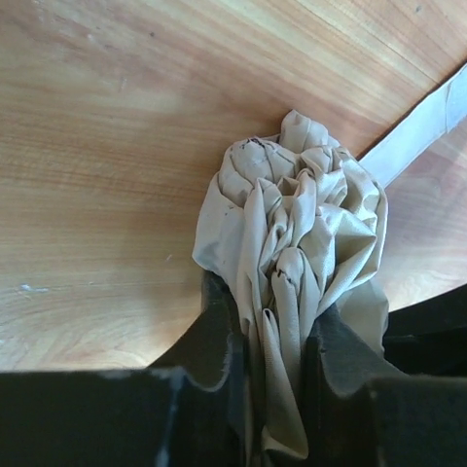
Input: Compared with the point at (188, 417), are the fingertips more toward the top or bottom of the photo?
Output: Top.
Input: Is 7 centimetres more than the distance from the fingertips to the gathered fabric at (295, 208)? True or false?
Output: True.
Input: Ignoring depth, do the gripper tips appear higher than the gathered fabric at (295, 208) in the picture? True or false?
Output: False.
